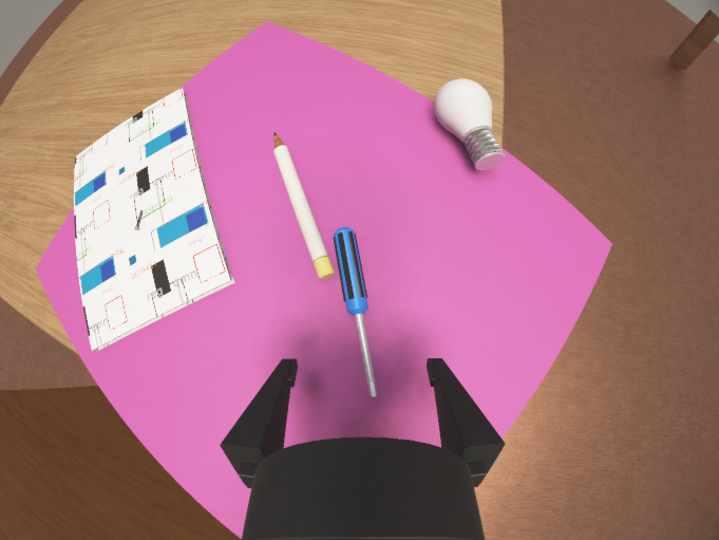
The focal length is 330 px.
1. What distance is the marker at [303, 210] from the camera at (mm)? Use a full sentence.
In this image, the depth of the marker at [303, 210] is roughly 232 millimetres.
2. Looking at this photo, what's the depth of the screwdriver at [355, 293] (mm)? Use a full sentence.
The distance from the camera to the screwdriver at [355, 293] is 215 millimetres.
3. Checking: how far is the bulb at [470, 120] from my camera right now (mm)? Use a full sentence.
The z-distance from the camera to the bulb at [470, 120] is 221 millimetres.
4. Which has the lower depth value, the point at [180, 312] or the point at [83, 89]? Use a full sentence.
When the point at [180, 312] and the point at [83, 89] are compared by distance to the camera, the closer is the point at [180, 312].
